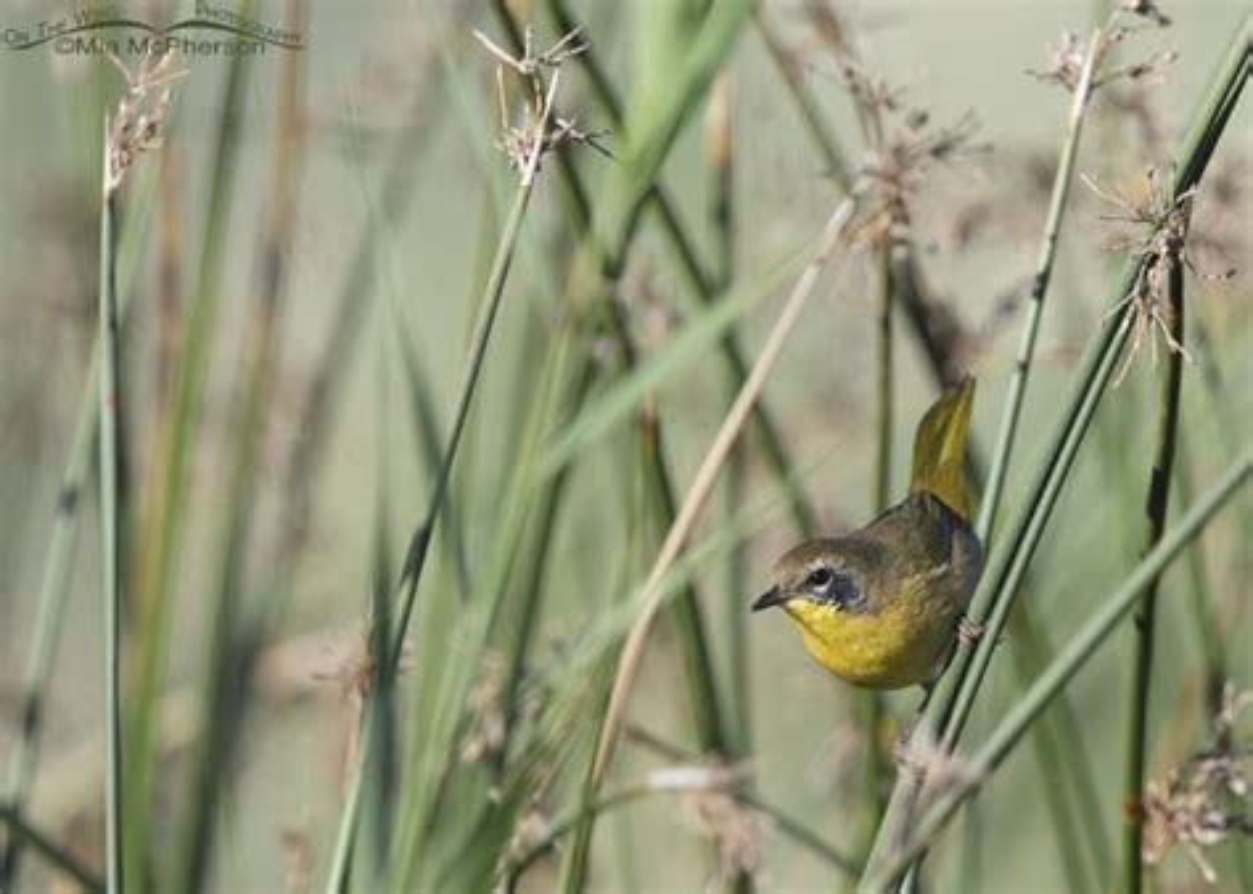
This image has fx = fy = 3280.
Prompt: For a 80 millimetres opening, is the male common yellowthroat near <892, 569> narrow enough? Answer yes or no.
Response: yes

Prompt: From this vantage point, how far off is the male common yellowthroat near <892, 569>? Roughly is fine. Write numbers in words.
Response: nine hundred twenty-five millimetres

